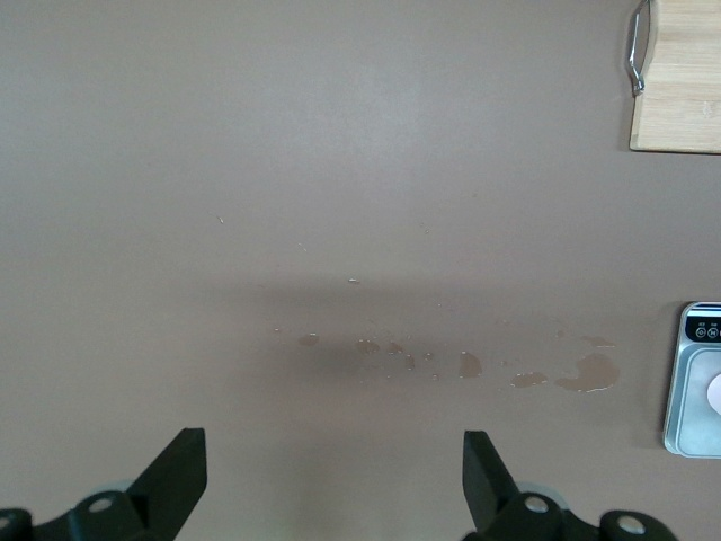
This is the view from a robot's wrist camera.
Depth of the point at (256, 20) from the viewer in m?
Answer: The distance from the camera to the point at (256, 20) is 0.492 metres.
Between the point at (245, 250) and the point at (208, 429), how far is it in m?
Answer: From the point at (208, 429) to the point at (245, 250) it is 0.252 metres.
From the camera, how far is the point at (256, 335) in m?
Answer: Measured from the camera, the point at (256, 335) is 0.562 metres away.
